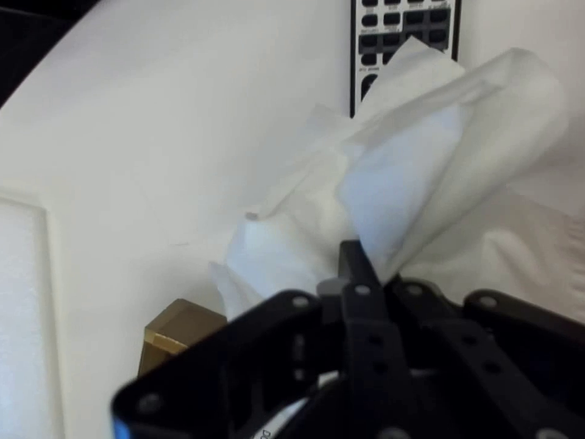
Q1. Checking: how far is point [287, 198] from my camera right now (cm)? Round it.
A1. Its depth is about 18cm.

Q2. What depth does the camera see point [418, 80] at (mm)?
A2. It's 175mm away.

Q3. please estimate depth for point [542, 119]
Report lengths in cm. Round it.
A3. It's 15cm away.

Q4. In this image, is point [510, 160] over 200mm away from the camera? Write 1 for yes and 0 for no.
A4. 0

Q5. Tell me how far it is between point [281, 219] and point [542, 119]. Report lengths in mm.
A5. 95mm

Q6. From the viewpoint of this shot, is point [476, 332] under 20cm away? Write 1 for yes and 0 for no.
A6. 1

